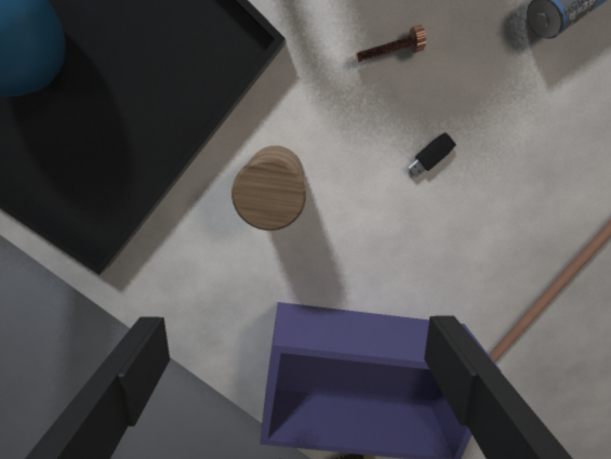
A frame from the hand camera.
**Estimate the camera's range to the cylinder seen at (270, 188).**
approx. 13.6 centimetres

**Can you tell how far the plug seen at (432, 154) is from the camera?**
approx. 17.8 centimetres

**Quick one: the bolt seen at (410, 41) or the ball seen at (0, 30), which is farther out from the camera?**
the bolt

